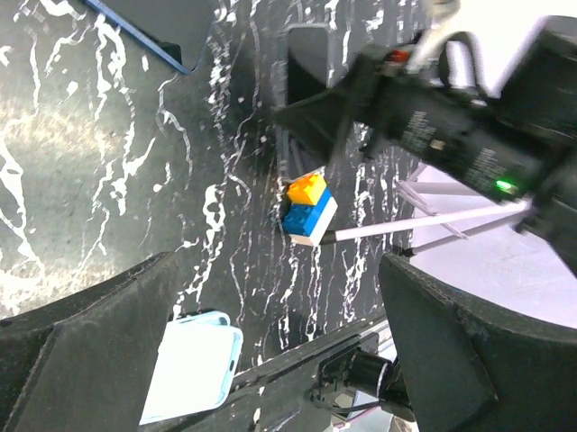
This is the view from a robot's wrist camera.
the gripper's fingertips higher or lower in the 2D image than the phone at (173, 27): lower
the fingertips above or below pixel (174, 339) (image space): above
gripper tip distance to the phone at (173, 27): 22.7 cm
